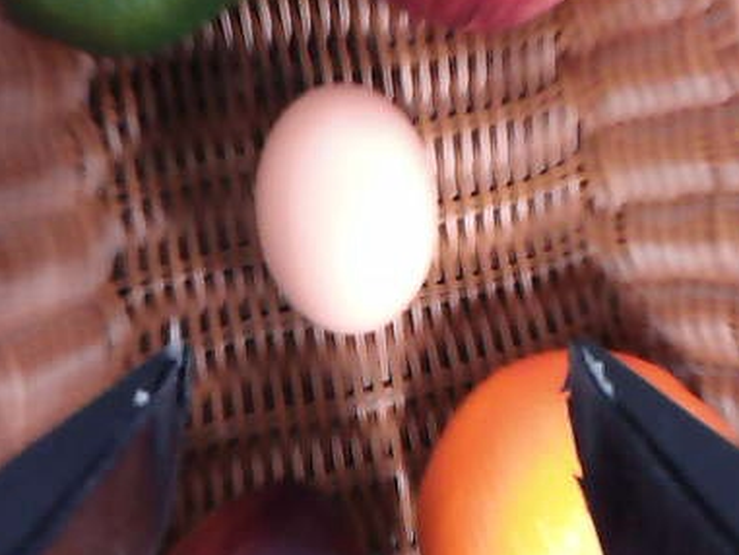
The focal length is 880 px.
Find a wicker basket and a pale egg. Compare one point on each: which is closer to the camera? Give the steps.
Wicker basket: at (637, 196), depth ≈ 23.7 cm
Pale egg: at (348, 177), depth ≈ 20.0 cm
Depths: 20.0 < 23.7
Answer: pale egg
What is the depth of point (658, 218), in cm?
23.3
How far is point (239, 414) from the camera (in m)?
0.231
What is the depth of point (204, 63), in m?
0.235
